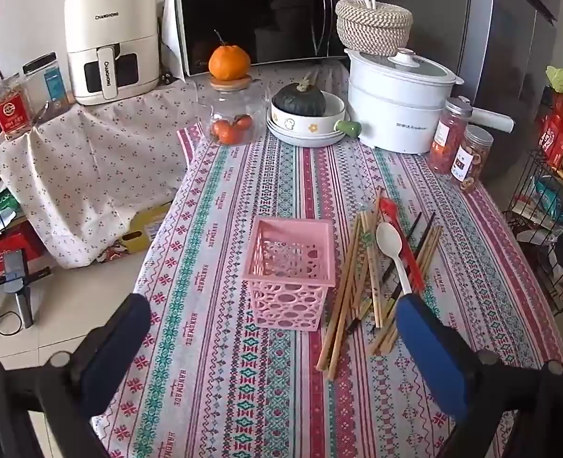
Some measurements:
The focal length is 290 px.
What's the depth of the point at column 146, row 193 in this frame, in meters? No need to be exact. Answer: Approximately 0.70 m.
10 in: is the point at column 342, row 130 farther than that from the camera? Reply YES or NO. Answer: YES.
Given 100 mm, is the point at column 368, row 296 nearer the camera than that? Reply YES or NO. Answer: NO.
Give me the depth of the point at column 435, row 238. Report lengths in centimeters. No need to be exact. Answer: Approximately 39 cm.
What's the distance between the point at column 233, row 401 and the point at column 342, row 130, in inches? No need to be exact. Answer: Approximately 19 in.
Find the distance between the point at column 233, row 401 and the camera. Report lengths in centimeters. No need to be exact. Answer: Approximately 24 cm.
